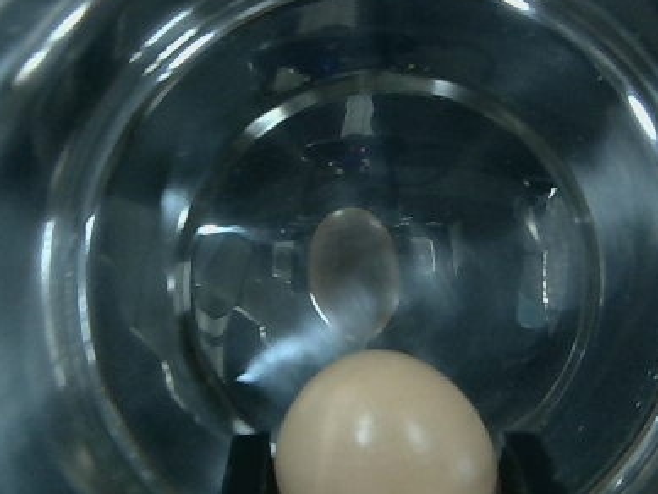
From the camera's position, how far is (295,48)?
0.216m

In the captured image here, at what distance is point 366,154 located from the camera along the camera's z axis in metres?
0.235

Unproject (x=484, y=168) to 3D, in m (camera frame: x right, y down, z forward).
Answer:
(0.047, -0.024, 0.236)

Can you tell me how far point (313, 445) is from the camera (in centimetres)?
13.4

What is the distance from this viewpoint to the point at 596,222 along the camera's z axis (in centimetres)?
23.3

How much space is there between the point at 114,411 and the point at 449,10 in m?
0.144

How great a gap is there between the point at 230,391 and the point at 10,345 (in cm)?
7.2

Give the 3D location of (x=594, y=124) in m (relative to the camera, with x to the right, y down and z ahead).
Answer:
(0.075, -0.035, 0.220)

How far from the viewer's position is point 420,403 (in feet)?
0.453

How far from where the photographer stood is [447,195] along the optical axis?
0.237 m

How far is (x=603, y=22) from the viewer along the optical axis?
19.1 centimetres

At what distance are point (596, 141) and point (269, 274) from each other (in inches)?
4.07

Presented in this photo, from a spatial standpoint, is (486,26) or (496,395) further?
(496,395)

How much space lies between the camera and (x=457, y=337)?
9.55 inches

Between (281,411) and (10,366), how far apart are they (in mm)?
83

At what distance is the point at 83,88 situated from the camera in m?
0.180

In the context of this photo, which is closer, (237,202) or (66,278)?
(66,278)

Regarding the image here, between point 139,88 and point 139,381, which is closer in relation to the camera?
point 139,88

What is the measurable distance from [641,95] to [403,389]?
0.114m

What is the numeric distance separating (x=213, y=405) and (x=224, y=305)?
30 millimetres

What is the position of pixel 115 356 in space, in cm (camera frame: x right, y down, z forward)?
(-6.1, 3.1, 22.5)
